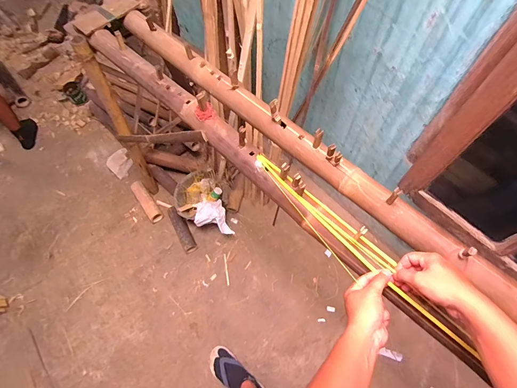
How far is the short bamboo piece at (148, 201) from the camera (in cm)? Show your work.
Edges: (134, 181), (158, 221)
Actual size: about 24.5 cm
Size in the image = sqrt((158 - 134)^2 + (221 - 181)^2) = 47 px
Focal length: about 300 px
Distance from the camera = focal length * actual size / size in the image = 300 * 24.5 / 47 = 156.4 cm
